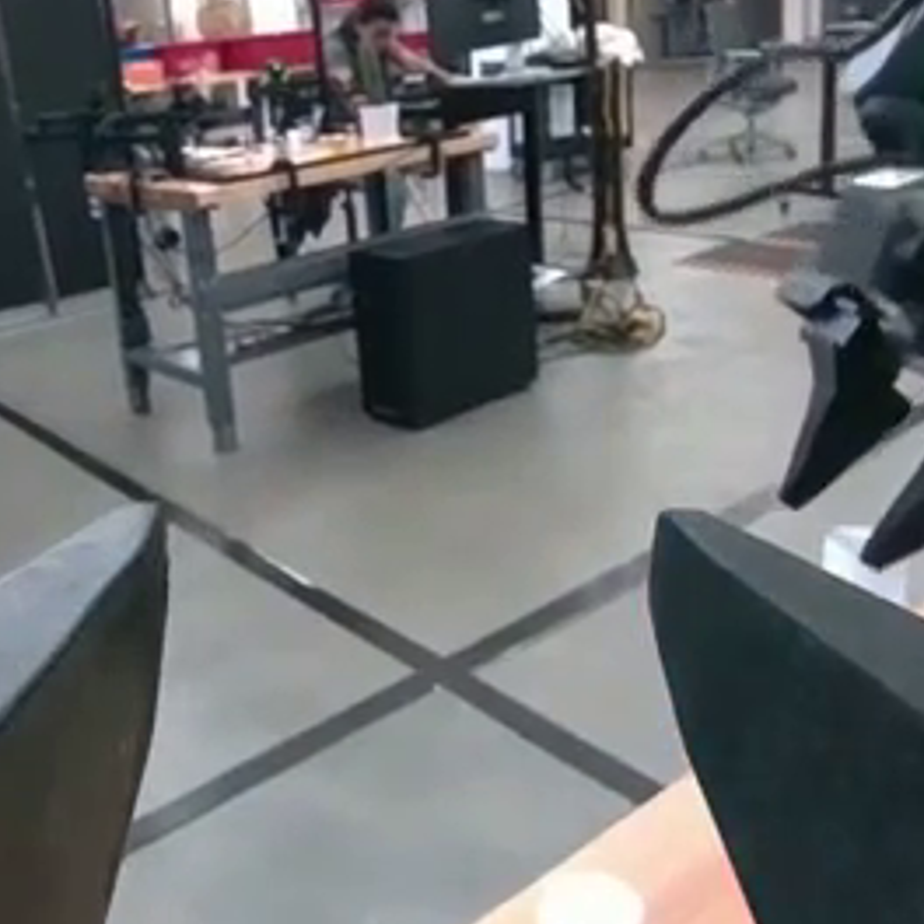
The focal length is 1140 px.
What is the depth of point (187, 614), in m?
2.68
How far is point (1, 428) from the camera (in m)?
4.00
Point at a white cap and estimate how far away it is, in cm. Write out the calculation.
Pixel: (589, 904)
Edge pixels: (540, 920), (642, 920)
Span in pixels = 642 - 540 = 102 px
Real span ≈ 2.6 cm
Distance = focal length × real span / span in pixels = 1140 × 2.6 / 102 = 29.1 cm
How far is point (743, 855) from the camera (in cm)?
9.0
